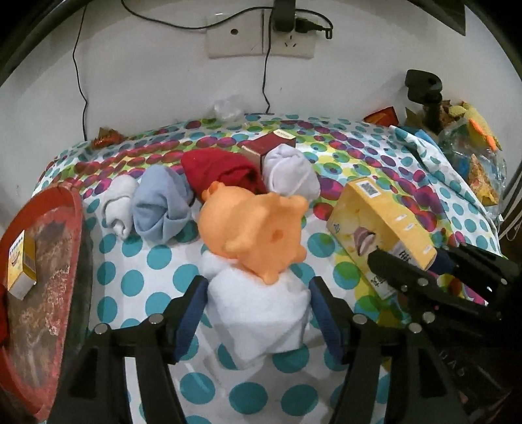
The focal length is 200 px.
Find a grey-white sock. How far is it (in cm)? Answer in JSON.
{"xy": [290, 173], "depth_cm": 13.7}
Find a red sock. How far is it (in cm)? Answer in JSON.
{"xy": [222, 170], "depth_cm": 13.6}
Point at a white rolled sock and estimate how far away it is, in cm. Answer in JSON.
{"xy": [261, 310], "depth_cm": 8.8}
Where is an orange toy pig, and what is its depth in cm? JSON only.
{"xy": [258, 228], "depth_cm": 8.8}
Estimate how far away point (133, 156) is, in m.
0.228
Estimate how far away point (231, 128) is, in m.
0.259
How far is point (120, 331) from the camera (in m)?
0.064
